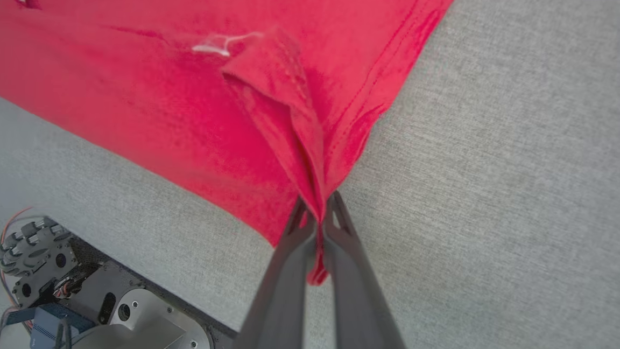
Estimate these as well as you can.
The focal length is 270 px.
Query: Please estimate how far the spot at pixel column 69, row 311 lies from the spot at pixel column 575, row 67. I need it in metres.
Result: 0.751 metres.
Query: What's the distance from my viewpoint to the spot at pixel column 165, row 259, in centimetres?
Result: 19.1 centimetres.
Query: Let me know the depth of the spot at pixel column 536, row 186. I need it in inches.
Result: 5.2 inches.
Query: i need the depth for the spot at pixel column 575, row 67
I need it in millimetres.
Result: 128 millimetres.
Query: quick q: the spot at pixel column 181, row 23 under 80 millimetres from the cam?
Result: No.
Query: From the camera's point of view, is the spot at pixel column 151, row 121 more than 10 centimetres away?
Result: Yes.
